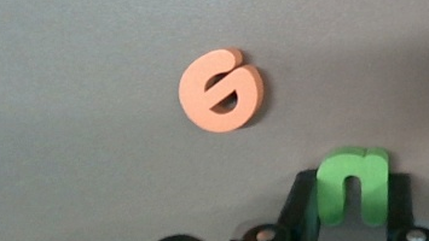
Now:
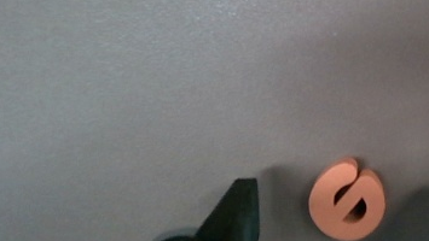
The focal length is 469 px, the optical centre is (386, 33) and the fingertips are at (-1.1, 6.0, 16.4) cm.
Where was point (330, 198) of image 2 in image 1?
[202, 83]
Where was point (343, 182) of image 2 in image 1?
[219, 70]
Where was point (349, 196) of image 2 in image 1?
[222, 85]
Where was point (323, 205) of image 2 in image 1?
[193, 89]
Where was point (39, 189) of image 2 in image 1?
out of view
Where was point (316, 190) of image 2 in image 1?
[188, 72]
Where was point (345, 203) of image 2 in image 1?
[216, 91]
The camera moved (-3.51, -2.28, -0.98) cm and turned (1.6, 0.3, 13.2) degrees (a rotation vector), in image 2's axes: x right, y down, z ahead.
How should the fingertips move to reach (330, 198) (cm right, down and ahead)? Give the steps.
Match in image 1: (202, 83)
Lens distortion: small
With the camera's turn undone = (202, 83) rotated by (-1.6, -0.3, -13.2) degrees = (216, 138)
Disparity in x = 216 - 330 = -114 px
Pixels from centre = 216 - 386 = -170 px
Depth = (focal length · move right - pixels from centre · move ahead) / disparity = (469 · (-3.51) - (-170) · (-0.98)) / (-114) = (-1646.19 - 166.6) / (-114) = -1812.79 / (-114) = 15.9 cm
Right of the camera = (x - centre x) · depth / focal length = (330 - 386) · 15.9 / 469 = -1.9 cm
Down from the camera = (y - centre y) · depth / focal length = (198 - 33) · 15.9 / 469 = 5.6 cm
From the fingertips = (right, down, depth) - fingertips = (-1.9, 5.6, 15.9) - (-1.1, 6.0, 16.4) = (-0.8, -0.4, -0.5) cm
Would the fingertips close on that exact spot? yes
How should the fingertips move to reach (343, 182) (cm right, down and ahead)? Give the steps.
Match in image 1: (219, 70)
Lens distortion: small
With the camera's turn undone = (219, 70) rotated by (-1.6, -0.3, -13.2) degrees = (230, 121)
Disparity in x = 230 - 343 = -113 px
Pixels from centre = 230 - 386 = -156 px
Depth = (focal length · move right - pixels from centre · move ahead) / disparity = (469 · (-3.51) - (-156) · (-0.98)) / (-113) = (-1646.19 - 152.88) / (-113) = -1799.07 / (-113) = 15.9 cm
Right of the camera = (x - centre x) · depth / focal length = (343 - 386) · 15.9 / 469 = -1.5 cm
Down from the camera = (y - centre y) · depth / focal length = (182 - 33) · 15.9 / 469 = 5.1 cm
From the fingertips = (right, down, depth) - fingertips = (-1.5, 5.1, 15.9) - (-1.1, 6.0, 16.4) = (-0.4, -0.9, -0.5) cm
Would the fingertips close on that exact spot? yes
